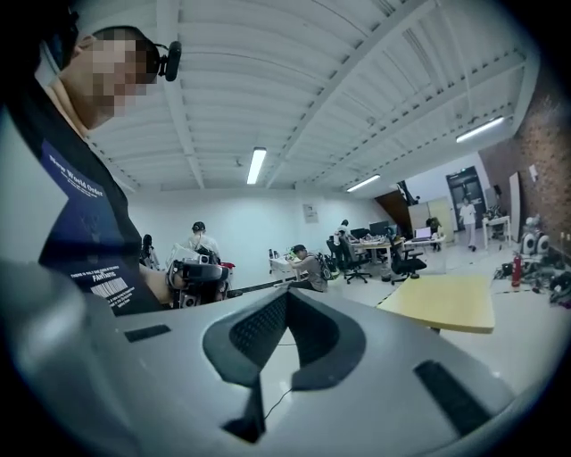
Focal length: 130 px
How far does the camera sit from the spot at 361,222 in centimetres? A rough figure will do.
498
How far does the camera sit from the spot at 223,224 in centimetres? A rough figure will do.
326
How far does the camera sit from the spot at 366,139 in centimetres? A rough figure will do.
229
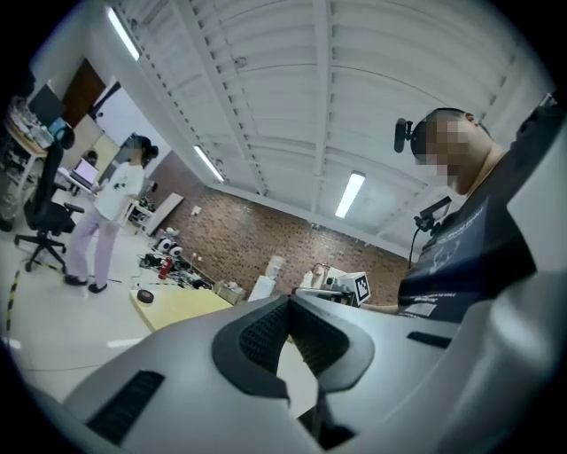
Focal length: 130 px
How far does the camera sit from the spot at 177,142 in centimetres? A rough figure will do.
257
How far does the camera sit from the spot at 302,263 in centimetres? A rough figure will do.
297
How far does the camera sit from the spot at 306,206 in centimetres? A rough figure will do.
355
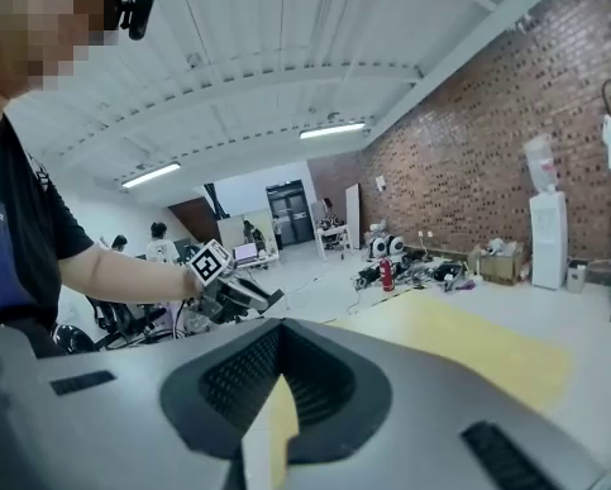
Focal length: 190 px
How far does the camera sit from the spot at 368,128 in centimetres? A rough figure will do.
382
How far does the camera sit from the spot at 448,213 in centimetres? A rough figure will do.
266
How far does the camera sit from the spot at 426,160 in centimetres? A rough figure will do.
272
